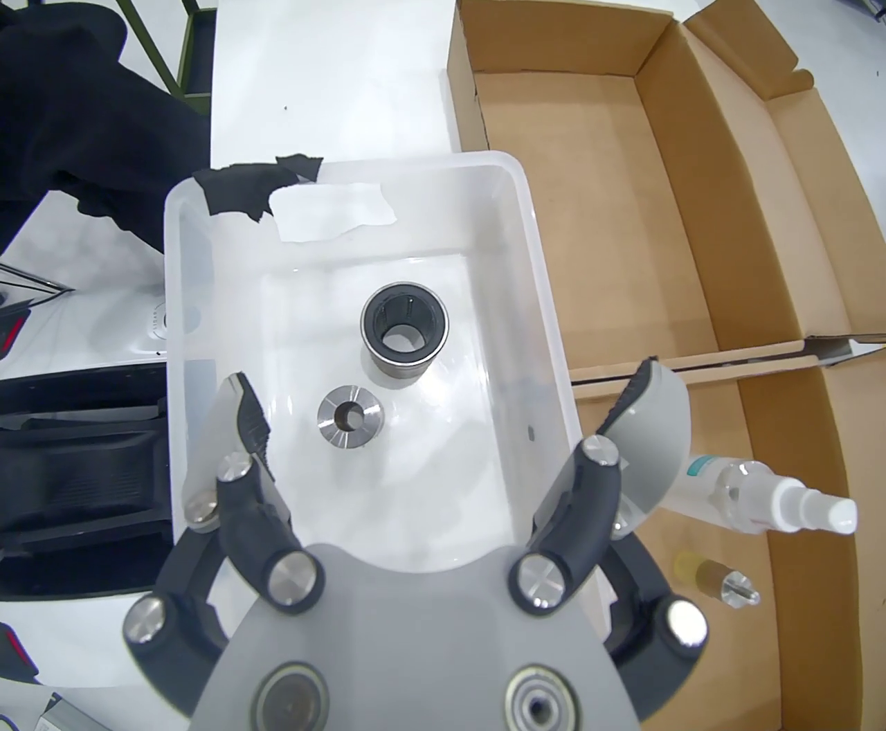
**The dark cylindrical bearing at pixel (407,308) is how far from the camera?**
It's about 21.9 cm away.

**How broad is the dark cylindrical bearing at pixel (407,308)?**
Approximately 5.1 cm.

